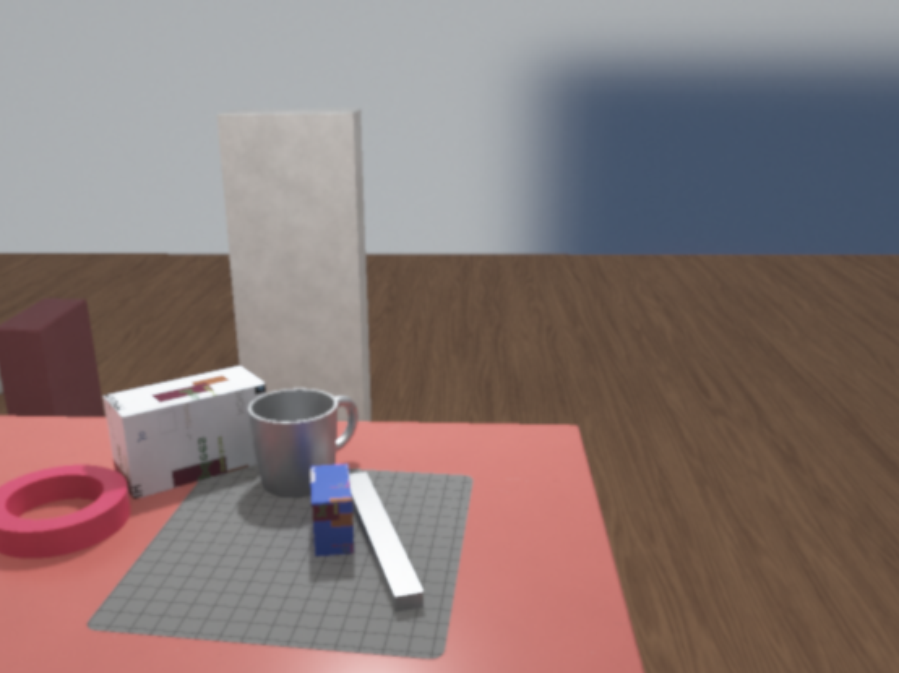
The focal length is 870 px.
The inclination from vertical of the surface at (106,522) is 1 deg.
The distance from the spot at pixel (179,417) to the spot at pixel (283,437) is 100 millimeters.
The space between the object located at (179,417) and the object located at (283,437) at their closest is 13 millimeters.
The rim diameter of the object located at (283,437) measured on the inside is 72 millimeters.
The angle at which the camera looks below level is 18 deg.
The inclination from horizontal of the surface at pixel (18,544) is 90 deg.
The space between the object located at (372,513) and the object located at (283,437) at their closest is 12 millimeters.
